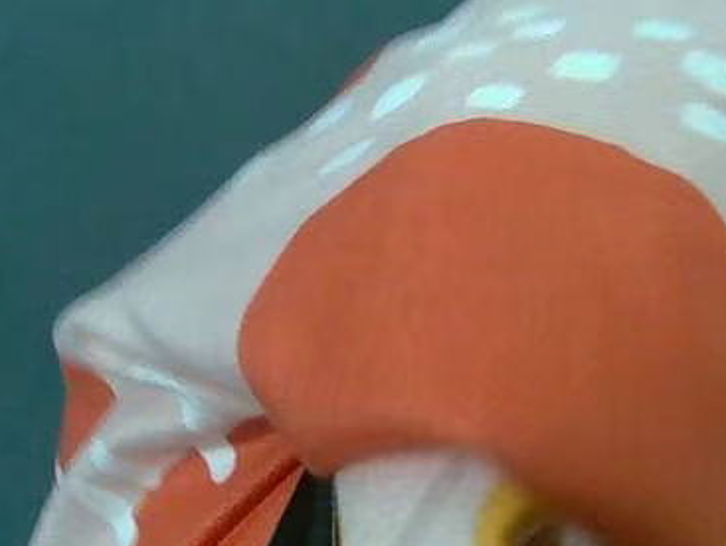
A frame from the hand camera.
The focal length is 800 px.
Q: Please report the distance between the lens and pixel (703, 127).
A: Approximately 10.8 centimetres.
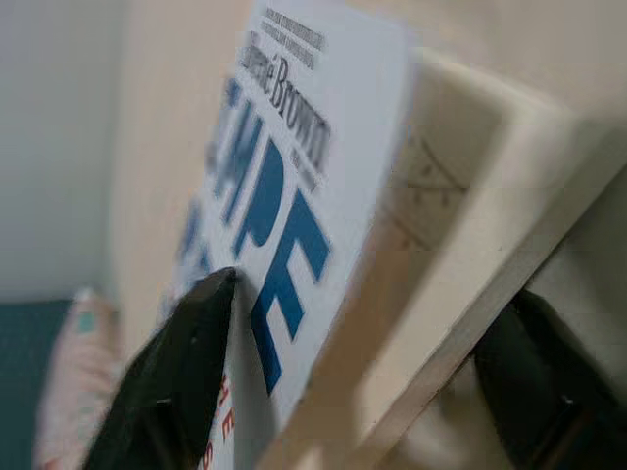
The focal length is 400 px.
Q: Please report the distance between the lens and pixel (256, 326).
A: Approximately 9.8 centimetres.
